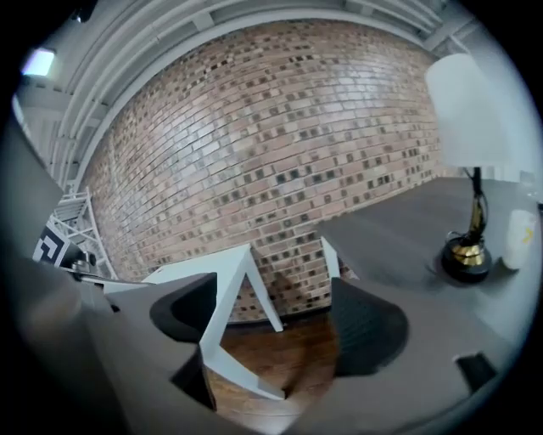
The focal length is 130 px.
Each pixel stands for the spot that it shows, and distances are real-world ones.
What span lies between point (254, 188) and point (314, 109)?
21.91 inches

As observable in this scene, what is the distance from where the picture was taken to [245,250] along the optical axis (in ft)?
2.124

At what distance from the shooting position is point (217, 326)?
10.17 inches

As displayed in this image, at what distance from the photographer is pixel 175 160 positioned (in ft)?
2.140

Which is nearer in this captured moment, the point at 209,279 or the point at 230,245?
the point at 209,279

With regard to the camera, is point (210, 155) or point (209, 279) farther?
point (210, 155)

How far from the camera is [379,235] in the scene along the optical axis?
1.171ft

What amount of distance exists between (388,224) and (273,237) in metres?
0.555

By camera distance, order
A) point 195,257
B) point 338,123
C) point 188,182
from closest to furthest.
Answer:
point 338,123
point 188,182
point 195,257

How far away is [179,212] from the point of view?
718mm

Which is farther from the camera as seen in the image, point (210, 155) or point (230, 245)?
point (230, 245)

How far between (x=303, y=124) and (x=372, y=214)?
57.8cm

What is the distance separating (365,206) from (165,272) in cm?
132.5

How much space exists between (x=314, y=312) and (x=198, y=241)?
983 mm

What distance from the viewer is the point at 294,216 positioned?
69.1 cm

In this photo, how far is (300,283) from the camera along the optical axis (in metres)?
0.772

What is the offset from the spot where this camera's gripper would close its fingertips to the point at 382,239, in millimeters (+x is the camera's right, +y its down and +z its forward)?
(361, 25, 227)

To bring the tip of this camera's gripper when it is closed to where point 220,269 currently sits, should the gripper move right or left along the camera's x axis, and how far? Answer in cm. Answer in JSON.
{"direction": "left", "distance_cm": 22.5}

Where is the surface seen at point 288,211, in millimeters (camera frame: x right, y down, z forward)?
(84, -16, 688)

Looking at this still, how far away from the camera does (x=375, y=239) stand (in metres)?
0.352

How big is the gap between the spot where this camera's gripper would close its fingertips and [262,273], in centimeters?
74.1

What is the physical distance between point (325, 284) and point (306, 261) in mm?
241

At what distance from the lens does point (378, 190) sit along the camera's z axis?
633 millimetres

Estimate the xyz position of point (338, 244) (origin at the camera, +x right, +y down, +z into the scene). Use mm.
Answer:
(234, 105, 421)

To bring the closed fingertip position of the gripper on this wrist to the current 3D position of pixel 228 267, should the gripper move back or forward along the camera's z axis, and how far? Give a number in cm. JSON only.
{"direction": "forward", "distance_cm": 41.2}

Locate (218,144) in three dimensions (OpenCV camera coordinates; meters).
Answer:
(-0.302, -0.391, 0.629)

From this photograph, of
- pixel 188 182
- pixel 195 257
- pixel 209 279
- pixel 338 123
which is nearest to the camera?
pixel 209 279
